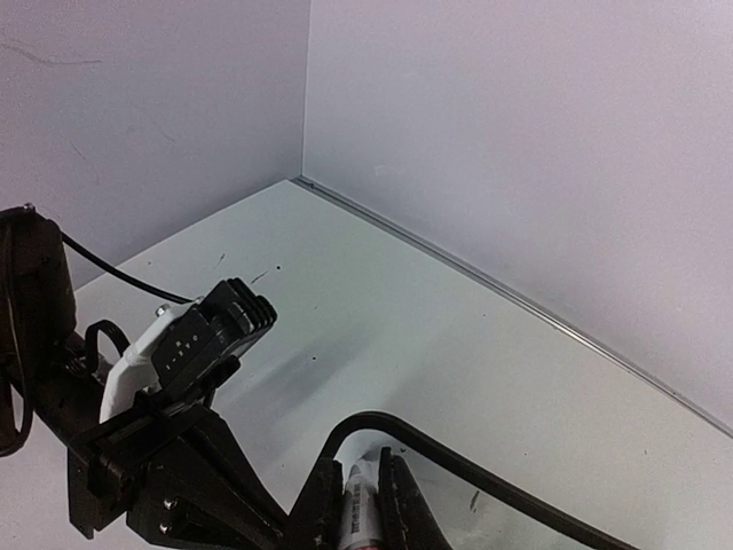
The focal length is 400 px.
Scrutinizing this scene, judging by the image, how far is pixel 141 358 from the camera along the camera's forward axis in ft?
0.480

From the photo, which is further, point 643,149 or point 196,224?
point 196,224

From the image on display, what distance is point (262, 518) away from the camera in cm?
15.3

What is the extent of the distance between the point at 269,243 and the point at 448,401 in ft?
1.000

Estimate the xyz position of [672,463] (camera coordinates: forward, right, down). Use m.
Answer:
(0.305, 0.347, 0.205)

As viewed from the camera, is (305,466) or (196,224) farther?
(196,224)

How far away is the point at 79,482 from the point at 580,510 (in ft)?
1.234

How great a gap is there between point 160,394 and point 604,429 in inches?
16.13

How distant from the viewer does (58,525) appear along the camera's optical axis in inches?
8.51

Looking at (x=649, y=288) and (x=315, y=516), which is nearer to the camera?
(x=315, y=516)

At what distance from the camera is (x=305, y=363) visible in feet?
1.250

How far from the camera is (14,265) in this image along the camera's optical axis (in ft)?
0.424

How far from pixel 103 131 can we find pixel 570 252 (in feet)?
1.891

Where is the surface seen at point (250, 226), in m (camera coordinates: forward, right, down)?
(0.541, -0.153, -0.072)

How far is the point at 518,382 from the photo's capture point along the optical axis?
385 millimetres

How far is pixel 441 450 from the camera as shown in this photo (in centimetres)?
12.6

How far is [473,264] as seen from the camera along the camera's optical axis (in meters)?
0.542
